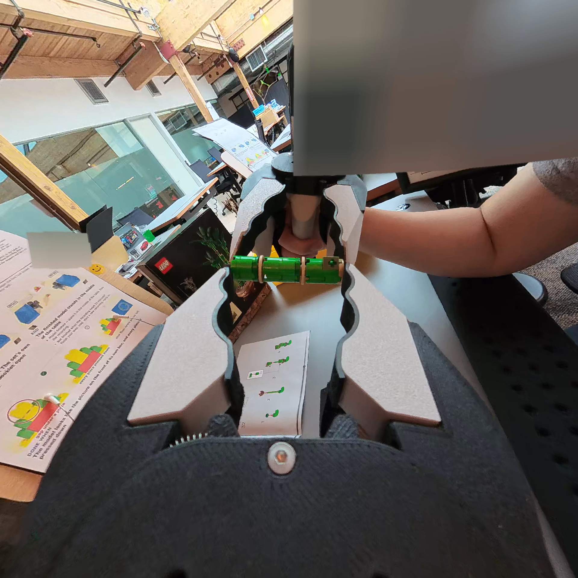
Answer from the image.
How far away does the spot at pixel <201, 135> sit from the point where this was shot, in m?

1.349

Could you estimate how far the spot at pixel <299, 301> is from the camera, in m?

0.582

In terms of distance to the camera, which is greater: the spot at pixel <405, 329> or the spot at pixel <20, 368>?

spot at pixel <20, 368>

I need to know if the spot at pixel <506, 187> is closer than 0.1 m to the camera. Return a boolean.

false

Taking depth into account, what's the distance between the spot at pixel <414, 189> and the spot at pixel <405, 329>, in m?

0.699

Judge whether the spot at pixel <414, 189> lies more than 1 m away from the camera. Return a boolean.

false

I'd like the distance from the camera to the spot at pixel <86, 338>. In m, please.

0.414

